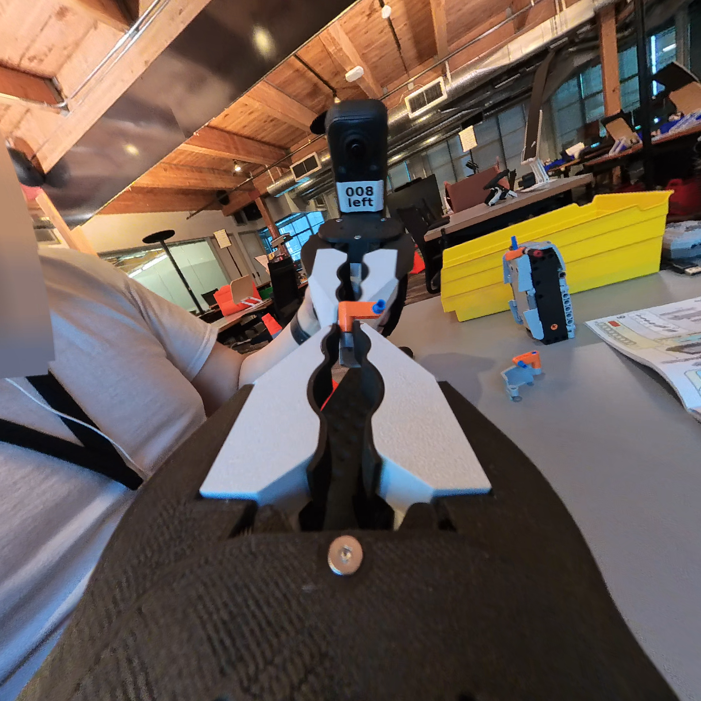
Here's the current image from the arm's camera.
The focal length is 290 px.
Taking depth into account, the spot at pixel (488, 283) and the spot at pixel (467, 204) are 97.8 inches apart.
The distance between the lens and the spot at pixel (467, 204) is 99.2 inches.
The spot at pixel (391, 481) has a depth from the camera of 2.7 inches.
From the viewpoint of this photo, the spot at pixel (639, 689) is 1.6 inches away.
